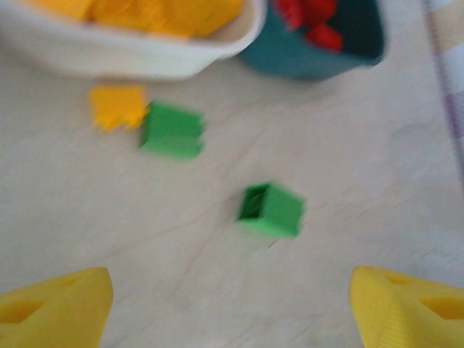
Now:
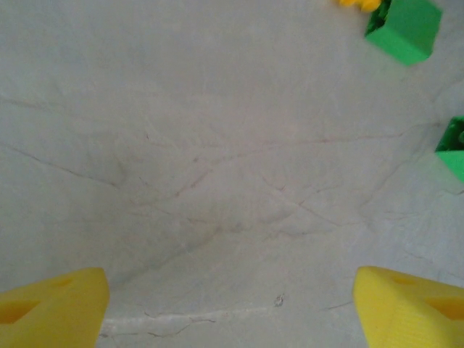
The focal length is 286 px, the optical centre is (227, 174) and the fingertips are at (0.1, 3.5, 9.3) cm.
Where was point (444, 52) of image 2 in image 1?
[224, 137]
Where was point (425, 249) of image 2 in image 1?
[249, 306]
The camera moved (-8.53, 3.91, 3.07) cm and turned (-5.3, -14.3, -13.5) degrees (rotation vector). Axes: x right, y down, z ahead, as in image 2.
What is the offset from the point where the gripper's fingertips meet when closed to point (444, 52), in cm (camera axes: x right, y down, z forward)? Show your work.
Same point in image 1: (224, 137)
Lens distortion: small
Corrected for the turn = (224, 137) rotated by (5.3, 14.3, 13.5) degrees = (309, 117)
Shift in x = 309 − 444 = -135 px
Pixels from centre = 309 − 227 = 82 px
Depth = (focal length × move right − pixels from centre × move ahead) / shift = (286 × (-8.53) − 82 × 3.07) / (-135) = (-2439.58 − 251.74) / (-135) = -2691.32 / (-135) = 19.9 cm
Right of the camera ≈ 15.3 cm
Down from the camera ≈ -8.6 cm
Offset = (right, down, depth) − fingertips = (15.3, -8.6, 19.9) − (0.1, 3.5, 9.3) = (15.2, -12.1, 10.6) cm
Between the fingers? no
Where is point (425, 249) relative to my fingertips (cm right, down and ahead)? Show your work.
Same point in image 1: (249, 306)
Lens distortion: small
Corrected for the turn = (249, 306) rotated by (5.3, 14.3, 13.5) degrees = (292, 289)
Shift in x = 292 − 425 = -133 px
Pixels from centre = 292 − 227 = 65 px
Depth = (focal length × move right − pixels from centre × move ahead) / shift = (286 × (-8.53) − 65 × 3.07) / (-133) = (-2439.58 − 199.55) / (-133) = -2639.13 / (-133) = 19.8 cm
Right of the camera ≈ 13.9 cm
Down from the camera ≈ 5.3 cm
Offset = (right, down, depth) − fingertips = (13.9, 5.3, 19.8) − (0.1, 3.5, 9.3) = (13.8, 1.8, 10.5) cm
Between the fingers? no
